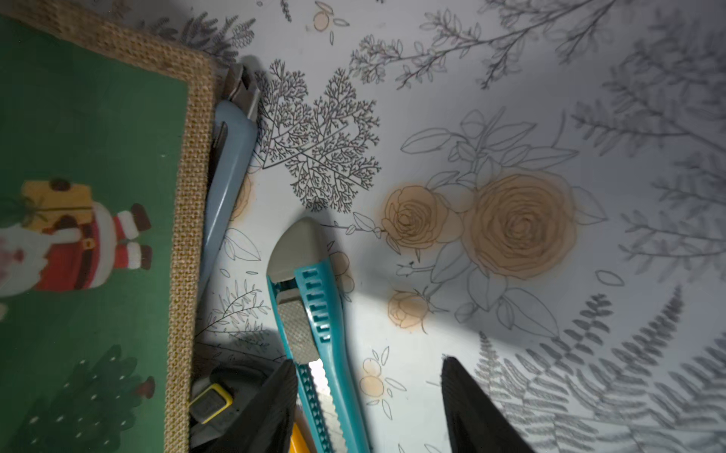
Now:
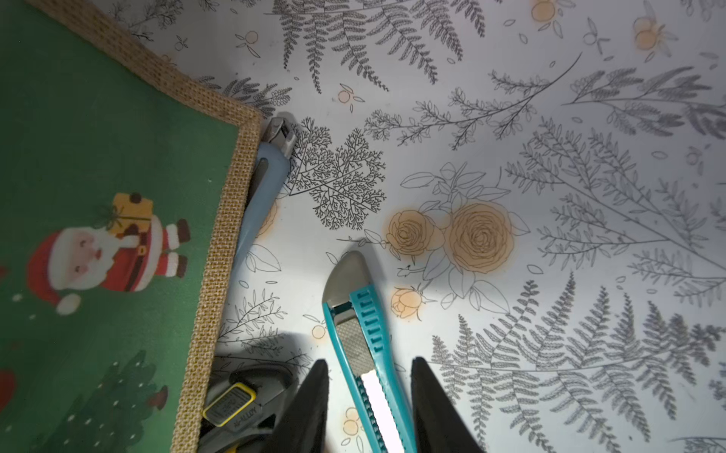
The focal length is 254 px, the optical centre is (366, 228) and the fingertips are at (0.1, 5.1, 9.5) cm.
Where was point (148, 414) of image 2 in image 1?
[138, 402]
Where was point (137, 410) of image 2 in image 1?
[123, 400]
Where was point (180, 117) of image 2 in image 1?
[105, 76]
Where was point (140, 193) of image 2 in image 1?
[67, 178]
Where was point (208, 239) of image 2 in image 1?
[170, 226]
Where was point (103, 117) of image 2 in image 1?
out of view
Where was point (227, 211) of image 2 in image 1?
[186, 193]
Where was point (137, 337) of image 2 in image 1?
[106, 333]
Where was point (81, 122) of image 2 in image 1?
out of view
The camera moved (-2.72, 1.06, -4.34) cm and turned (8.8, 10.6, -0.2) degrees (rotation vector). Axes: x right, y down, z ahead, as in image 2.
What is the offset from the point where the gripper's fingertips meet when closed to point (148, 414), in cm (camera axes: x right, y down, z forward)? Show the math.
Match in image 1: (138, 402)
Lens distortion: small
With the camera's turn undone = (138, 402) rotated by (-8.8, -10.6, 0.2) degrees = (-17, 522)
Parallax in x = -17 − 148 = -165 px
Pixels from centre = -17 − 366 = -383 px
Depth = (focal length × move right − pixels from centre × move ahead) / parallax = (254 × (-2.72) − (-383) × (-4.34)) / (-165) = (-690.88 − 1662.22) / (-165) = -2353.1 / (-165) = 14.3 cm
Right of the camera ≈ -12.3 cm
Down from the camera ≈ 9.8 cm
From the fingertips = (right, down, depth) − fingertips = (-12.3, 9.8, 14.3) − (0.1, 5.1, 9.5) = (-12.4, 4.7, 4.8) cm
Between the fingers? no
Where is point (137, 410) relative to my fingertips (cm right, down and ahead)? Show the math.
Match in image 1: (123, 400)
Lens distortion: small
With the camera's turn undone = (123, 400) rotated by (-8.8, -10.6, 0.2) degrees = (-43, 523)
Parallax in x = -43 − 137 = -180 px
Pixels from centre = -43 − 366 = -409 px
Depth = (focal length × move right − pixels from centre × move ahead) / parallax = (254 × (-2.72) − (-409) × (-4.34)) / (-180) = (-690.88 − 1775.06) / (-180) = -2465.94 / (-180) = 13.7 cm
Right of the camera ≈ -12.4 cm
Down from the camera ≈ 9.2 cm
From the fingertips = (right, down, depth) − fingertips = (-12.4, 9.2, 13.7) − (0.1, 5.1, 9.5) = (-12.5, 4.1, 4.2) cm
Between the fingers? no
